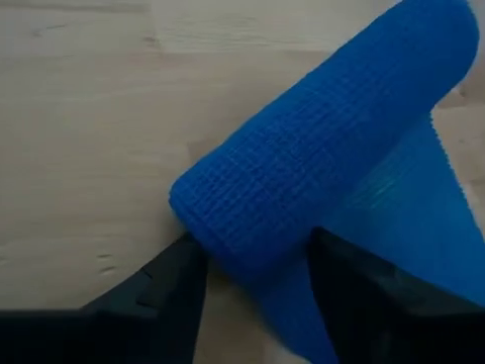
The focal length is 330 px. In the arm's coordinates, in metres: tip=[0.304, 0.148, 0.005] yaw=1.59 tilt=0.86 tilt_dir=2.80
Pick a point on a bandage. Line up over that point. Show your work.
Bandage: pixel (325, 161)
Spot straight below the gripper: (256, 241)
Error right in the picture ≈ 0.009 m
Error up in the picture ≈ 0.017 m
Picture right, in the arm's axes = (cos(yaw), sin(yaw)) = (cos(1.59), sin(1.59)) = (-0.019, 1.000)
Picture up, in the arm's axes = (-sin(yaw), cos(yaw)) = (-1.000, -0.019)
Move = error right × picture right + error up × picture up = 0.009 × (-0.019, 1.000) + 0.017 × (-1.000, -0.019) = (-0.017, 0.009) m
Goal = tip + move = (0.304, 0.148) + (-0.017, 0.009) = (0.287, 0.157) m
Length of the move = √((-0.017)² + 0.009²) = 0.019 m
Lined up before moving (within 0.02 m)? 0.019 < 0.02, so yes
